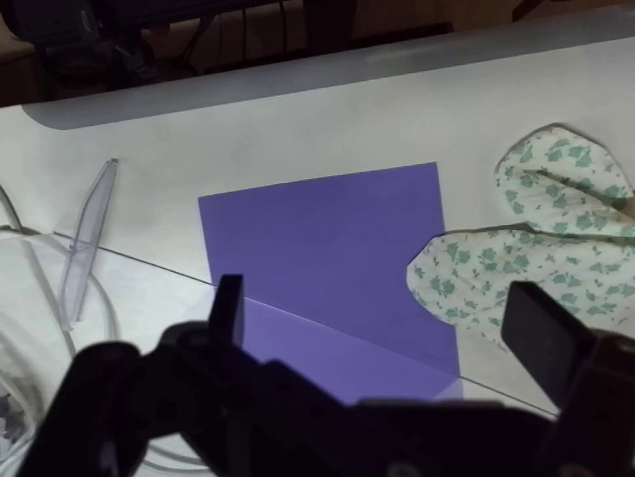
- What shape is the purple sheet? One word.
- Rectangular
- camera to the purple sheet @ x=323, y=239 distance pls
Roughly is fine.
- ~0.53 meters
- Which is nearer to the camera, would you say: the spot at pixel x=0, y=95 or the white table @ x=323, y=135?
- The white table @ x=323, y=135
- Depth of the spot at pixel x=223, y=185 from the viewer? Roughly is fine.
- ~0.52 meters
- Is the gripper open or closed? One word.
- Open
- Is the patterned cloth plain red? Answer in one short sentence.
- No, it is whitish with green leaf-like shapes.
